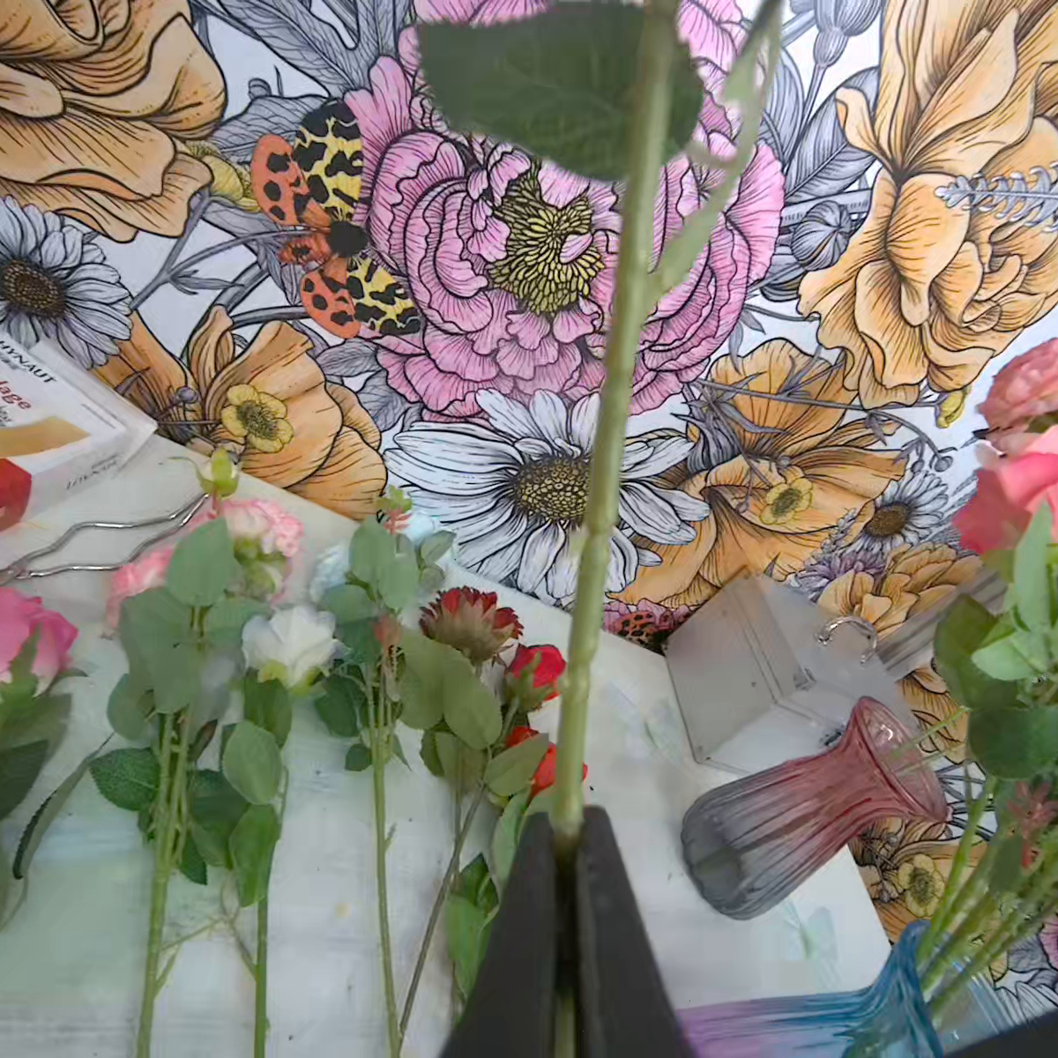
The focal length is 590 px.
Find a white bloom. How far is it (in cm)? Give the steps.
Location: (287, 641)
Endpoints: (283, 609), (299, 686)
Size in pixels = sqrt((299 - 283)^2 + (686 - 609)^2) = 79 px
Actual size ≈ 5.0 cm
Distance from the camera = focal length * actual size / size in pixels = 590 * 5.0 / 79 = 37.3 cm
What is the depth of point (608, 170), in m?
0.08
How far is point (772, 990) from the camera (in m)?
0.53
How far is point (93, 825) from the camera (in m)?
0.31
